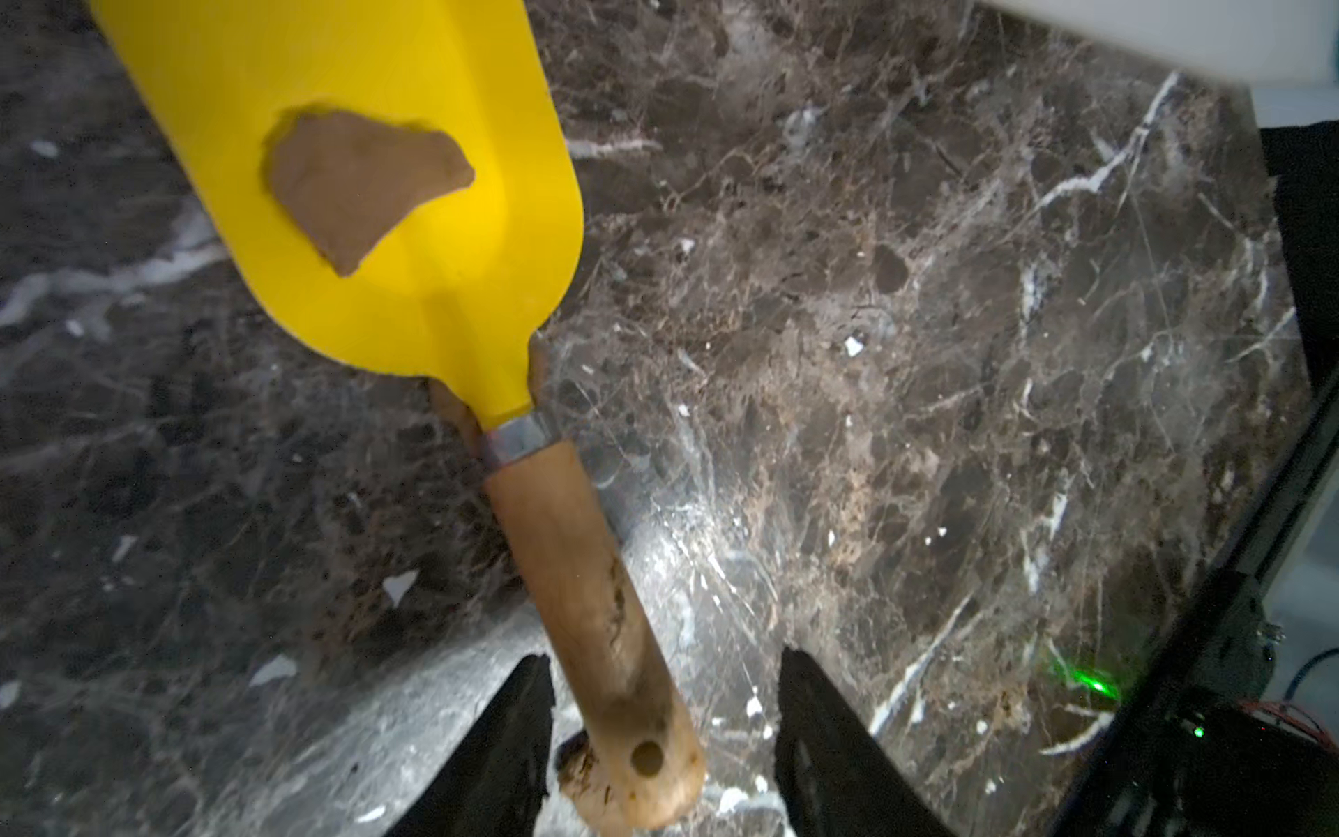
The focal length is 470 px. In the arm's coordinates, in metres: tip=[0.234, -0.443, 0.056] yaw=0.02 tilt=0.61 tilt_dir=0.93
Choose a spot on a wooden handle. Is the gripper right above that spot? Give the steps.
Wooden handle: pixel (579, 579)
Where the gripper would land: (645, 654)
Error right in the image ≈ -0.014 m
Error up in the image ≈ 0.015 m
Image right, in the arm's axes = (cos(yaw), sin(yaw)) = (cos(0.02), sin(0.02)) = (1.000, 0.020)
Image up, in the arm's axes = (-sin(yaw), cos(yaw)) = (-0.020, 1.000)
Move = error right · image right + error up · image up = -0.014 · (1.000, 0.020) + 0.015 · (-0.020, 1.000) = (-0.014, 0.015) m
Target = tip + move = (0.234, -0.443) + (-0.014, 0.015) = (0.220, -0.428) m
Length of the move = √((-0.014)² + 0.015²) = 0.021 m
Lined up (within 0.02 m)? 0.021 ≥ 0.02, so no
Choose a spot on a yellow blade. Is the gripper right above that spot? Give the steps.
Yellow blade: pixel (482, 252)
Where the gripper would land: (645, 654)
Error right in the image ≈ -0.031 m
Error up in the image ≈ 0.085 m
Image right, in the arm's axes = (cos(yaw), sin(yaw)) = (cos(0.02), sin(0.02)) = (1.000, 0.020)
Image up, in the arm's axes = (-sin(yaw), cos(yaw)) = (-0.020, 1.000)
Move = error right · image right + error up · image up = -0.031 · (1.000, 0.020) + 0.085 · (-0.020, 1.000) = (-0.033, 0.084) m
Target = tip + move = (0.234, -0.443) + (-0.033, 0.084) = (0.201, -0.359) m
Length of the move = √((-0.033)² + 0.084²) = 0.090 m
Lined up (within 0.02 m)? 0.090 ≥ 0.02, so no
